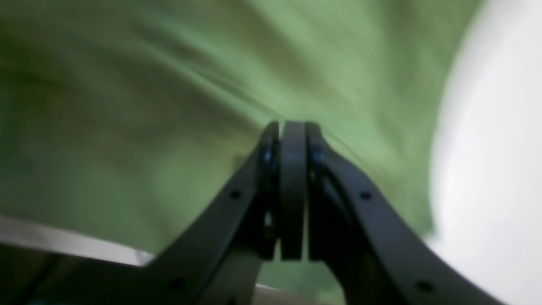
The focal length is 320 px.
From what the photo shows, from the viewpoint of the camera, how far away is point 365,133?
19.7 centimetres

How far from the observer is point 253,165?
97mm

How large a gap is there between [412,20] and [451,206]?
0.121 m

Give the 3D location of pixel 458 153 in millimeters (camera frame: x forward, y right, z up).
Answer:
(194, 119, 0)

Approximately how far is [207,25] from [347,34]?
8.0cm

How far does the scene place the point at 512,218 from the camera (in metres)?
0.202

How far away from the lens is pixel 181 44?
193 mm

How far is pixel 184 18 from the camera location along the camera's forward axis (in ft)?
0.622

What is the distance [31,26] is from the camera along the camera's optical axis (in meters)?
0.197

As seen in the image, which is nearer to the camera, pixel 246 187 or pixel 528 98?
pixel 246 187

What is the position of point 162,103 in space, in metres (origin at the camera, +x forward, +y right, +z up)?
(0.202, -0.065, 0.029)

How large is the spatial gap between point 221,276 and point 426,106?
0.172 metres

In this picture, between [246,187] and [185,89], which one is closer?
[246,187]

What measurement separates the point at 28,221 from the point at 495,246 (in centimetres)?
32.2

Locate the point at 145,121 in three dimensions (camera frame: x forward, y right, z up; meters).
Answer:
(0.205, -0.076, 0.019)

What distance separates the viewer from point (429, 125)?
0.631 ft

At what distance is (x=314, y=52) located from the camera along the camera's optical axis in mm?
188

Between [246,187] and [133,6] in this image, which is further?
[133,6]

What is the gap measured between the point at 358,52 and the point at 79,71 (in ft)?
0.540

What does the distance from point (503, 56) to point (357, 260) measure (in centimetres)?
17.7

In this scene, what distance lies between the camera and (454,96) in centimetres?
18.6
